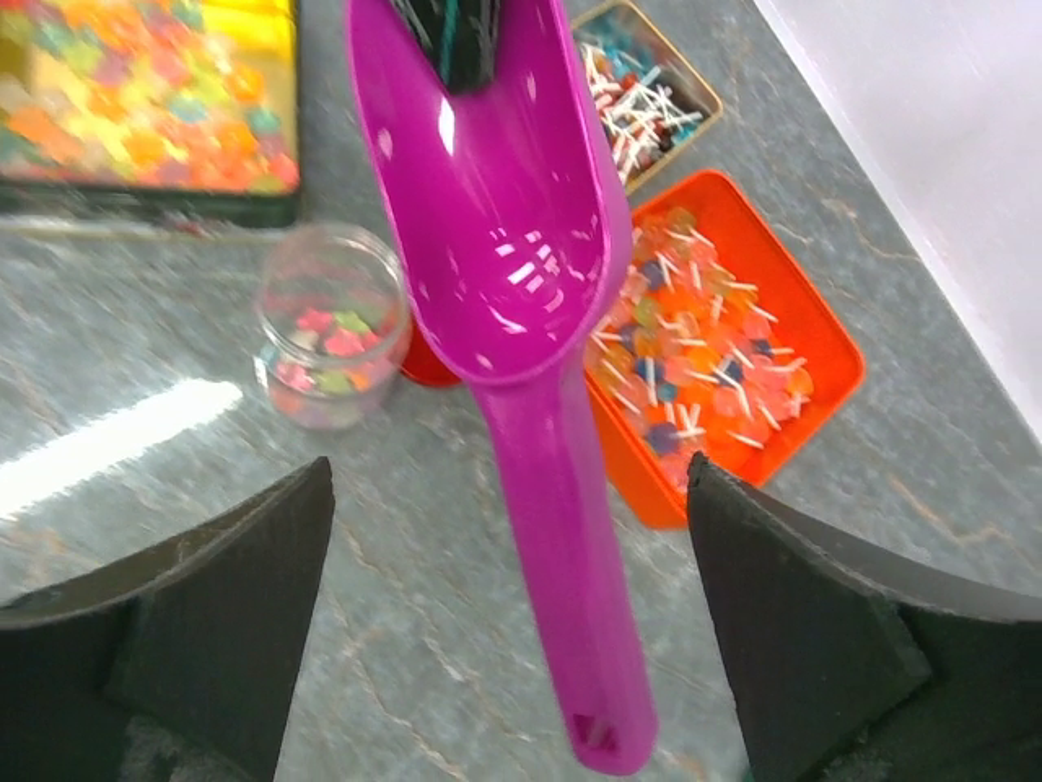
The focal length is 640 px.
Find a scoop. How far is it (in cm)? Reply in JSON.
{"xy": [505, 199], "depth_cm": 17.0}
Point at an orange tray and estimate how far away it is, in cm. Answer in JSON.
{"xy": [808, 326], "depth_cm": 45.9}
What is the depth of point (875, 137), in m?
0.56
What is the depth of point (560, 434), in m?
0.15
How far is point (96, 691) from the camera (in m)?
0.07
